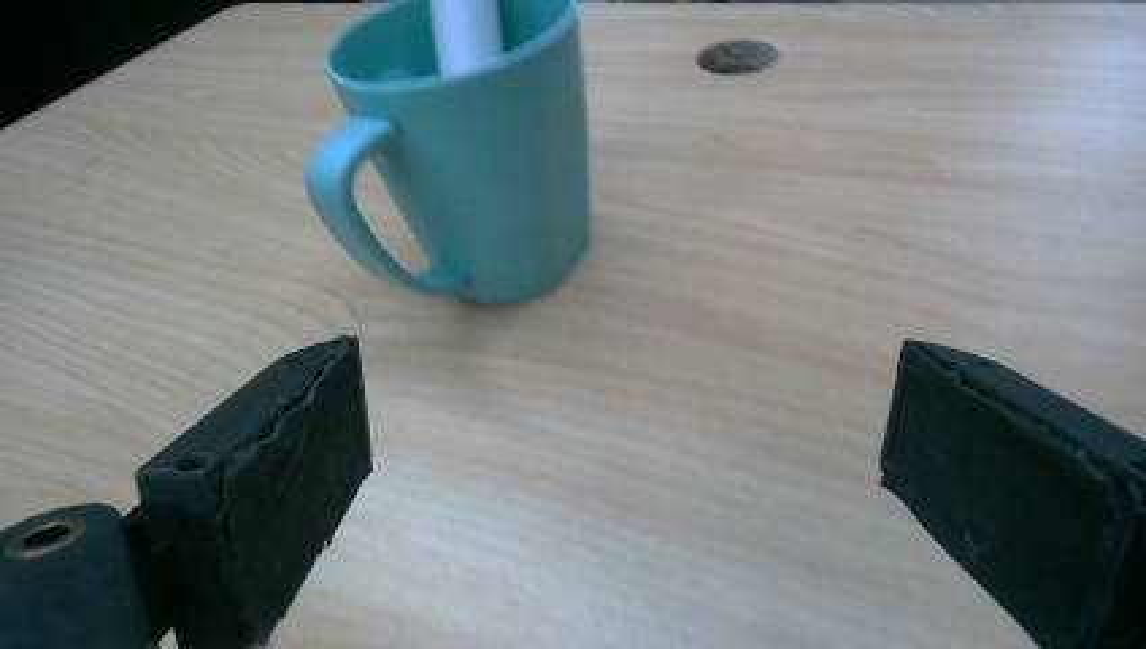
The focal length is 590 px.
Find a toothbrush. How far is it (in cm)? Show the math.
Position in the image: (466, 31)
Endpoints: (437, 38), (498, 30)
Size in the image = √((498 - 437)² + (38 - 30)²) = 62 px
True size ≈ 2.3 cm
Depth = focal length · true size / size in the image = 590 · 2.3 / 62 = 21.9 cm
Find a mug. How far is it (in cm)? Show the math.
Position in the image: (479, 160)
Endpoints: (314, 152), (587, 152)
Size in the image = 587 - 314 = 273 px
True size ≈ 9.6 cm
Depth = focal length · true size / size in the image = 590 · 9.6 / 273 = 20.7 cm
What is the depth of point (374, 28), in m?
0.223
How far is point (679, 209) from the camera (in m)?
0.271
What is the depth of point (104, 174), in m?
0.394
